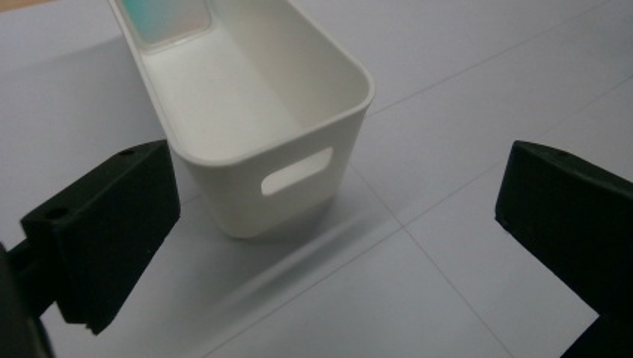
[request] Tell me how far it is between pixel <88, 311> and pixel <591, 105>. Measure in centimeters.
[reply] I'd say 39.2 cm.
[request] Please report the distance between the lens and the bin at <247, 112>. Measure in centimeters.
[reply] Its depth is about 26.5 cm.
[request] Estimate depth: pixel <490, 279>. Measure in centimeters.
[reply] Roughly 20.4 cm.
[request] which one closer to camera, pixel <503, 117> or pixel <584, 237>?
[reply] Should be pixel <584, 237>.
